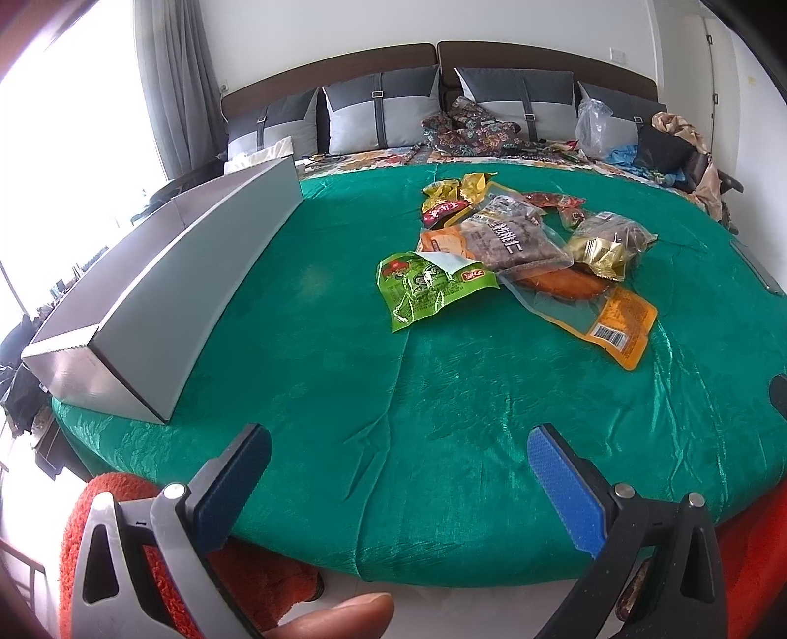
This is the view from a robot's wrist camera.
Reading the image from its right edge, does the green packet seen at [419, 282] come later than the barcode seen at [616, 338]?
yes

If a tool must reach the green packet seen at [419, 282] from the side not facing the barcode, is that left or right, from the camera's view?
left

